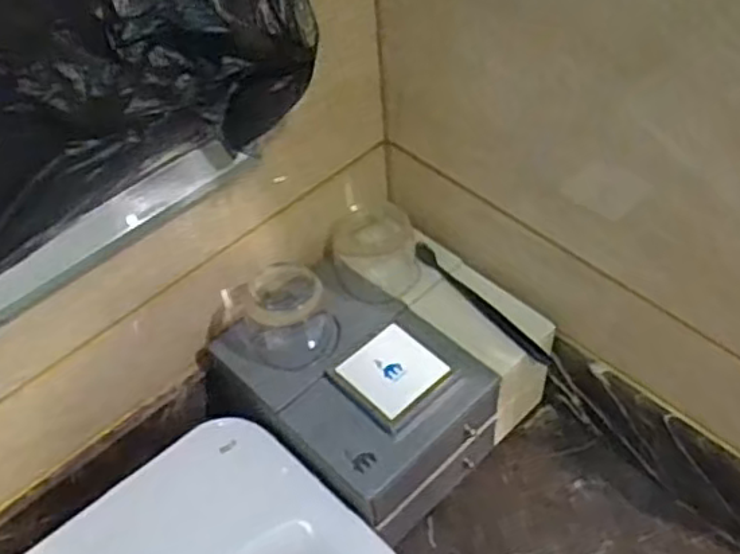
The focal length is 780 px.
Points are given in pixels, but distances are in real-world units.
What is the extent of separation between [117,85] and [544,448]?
0.557 metres

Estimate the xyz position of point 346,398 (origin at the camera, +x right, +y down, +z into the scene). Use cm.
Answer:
(-2.2, 11.2, 72.1)

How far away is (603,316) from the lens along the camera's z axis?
719mm

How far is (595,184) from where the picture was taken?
628 mm

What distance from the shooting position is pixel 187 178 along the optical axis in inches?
24.14

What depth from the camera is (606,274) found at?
0.683 meters

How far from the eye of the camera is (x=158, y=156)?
0.599m

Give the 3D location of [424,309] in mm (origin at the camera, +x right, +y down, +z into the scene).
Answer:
(54, 33, 781)

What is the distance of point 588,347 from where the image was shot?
0.754 metres

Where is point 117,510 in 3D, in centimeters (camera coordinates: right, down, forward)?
(-22.5, 20.8, 69.8)

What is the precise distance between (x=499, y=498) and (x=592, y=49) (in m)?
0.452

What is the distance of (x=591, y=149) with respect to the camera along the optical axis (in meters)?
0.608

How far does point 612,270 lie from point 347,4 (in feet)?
1.075

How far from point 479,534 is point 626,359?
0.723 feet

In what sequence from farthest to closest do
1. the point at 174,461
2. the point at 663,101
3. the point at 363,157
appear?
1. the point at 363,157
2. the point at 174,461
3. the point at 663,101

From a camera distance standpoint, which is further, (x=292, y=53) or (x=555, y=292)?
(x=555, y=292)

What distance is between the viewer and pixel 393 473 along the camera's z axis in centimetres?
67.2

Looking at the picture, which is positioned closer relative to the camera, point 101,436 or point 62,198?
point 62,198

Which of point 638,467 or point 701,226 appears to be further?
point 638,467

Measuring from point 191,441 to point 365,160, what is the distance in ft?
1.087

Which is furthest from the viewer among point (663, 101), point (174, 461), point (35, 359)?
point (174, 461)

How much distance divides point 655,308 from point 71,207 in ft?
1.548

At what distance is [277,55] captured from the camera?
0.531m
